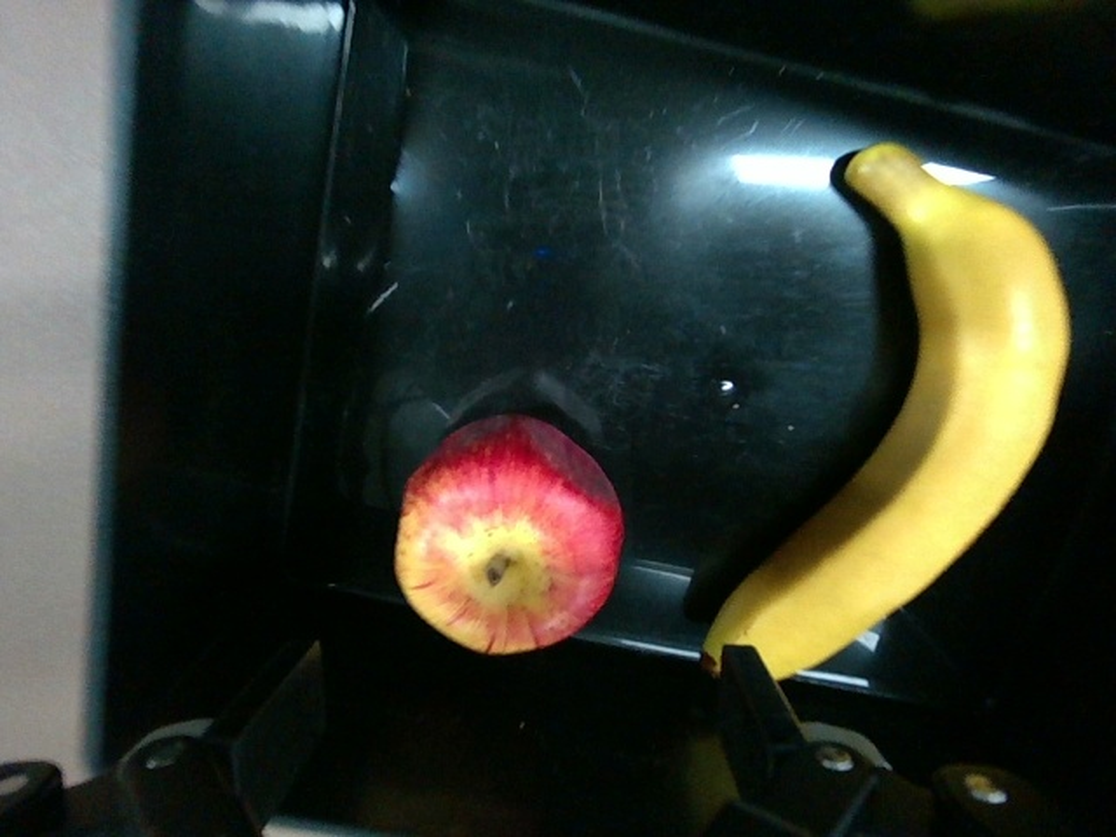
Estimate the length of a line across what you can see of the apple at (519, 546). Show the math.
Real size ≈ 6.6 cm
Opposite edges: (420, 467), (597, 609)
Size in the image = sqrt((597 - 420)^2 + (609 - 467)^2) = 227 px
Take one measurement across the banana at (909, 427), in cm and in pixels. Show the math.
Real size ≈ 14.8 cm
Opposite edges: (844, 646), (979, 198)
Size in the image = sqrt((979 - 844)^2 + (646 - 198)^2) = 468 px
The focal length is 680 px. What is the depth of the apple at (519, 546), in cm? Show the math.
Depth = focal length * real size / size in the image = 680 * 6.6 / 227 = 19.8 cm
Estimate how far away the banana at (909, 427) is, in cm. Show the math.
Depth = focal length * real size / size in the image = 680 * 14.8 / 468 = 21.5 cm
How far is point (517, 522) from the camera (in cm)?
18.8
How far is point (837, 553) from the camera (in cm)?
22.5
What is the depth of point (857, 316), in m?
0.236
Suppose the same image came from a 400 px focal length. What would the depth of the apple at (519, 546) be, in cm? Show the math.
Depth = focal length * real size / size in the image = 400 * 6.6 / 227 = 11.6 cm
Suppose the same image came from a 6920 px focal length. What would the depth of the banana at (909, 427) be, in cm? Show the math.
Depth = focal length * real size / size in the image = 6920 * 14.8 / 468 = 218.8 cm
